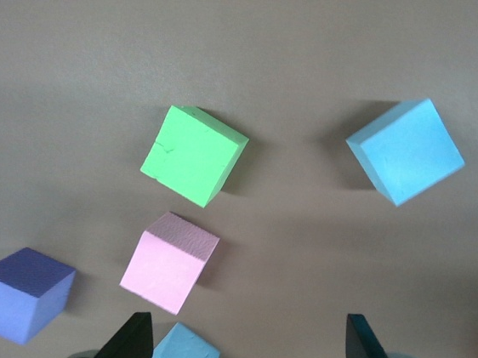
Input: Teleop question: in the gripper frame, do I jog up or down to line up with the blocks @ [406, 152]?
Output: Up.
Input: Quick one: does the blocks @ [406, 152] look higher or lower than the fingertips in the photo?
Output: Higher.
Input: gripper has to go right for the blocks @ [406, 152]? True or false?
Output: True.
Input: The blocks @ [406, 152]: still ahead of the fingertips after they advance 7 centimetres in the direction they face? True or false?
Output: True.
